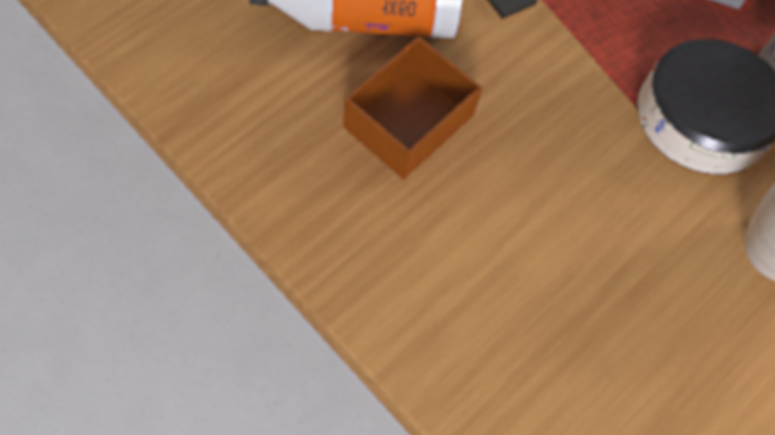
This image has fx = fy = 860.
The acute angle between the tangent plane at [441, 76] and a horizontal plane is 89°.
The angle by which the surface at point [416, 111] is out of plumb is 90°.
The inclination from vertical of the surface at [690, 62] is 90°.
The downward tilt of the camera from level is 65°.
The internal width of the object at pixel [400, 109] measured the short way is 2 inches.
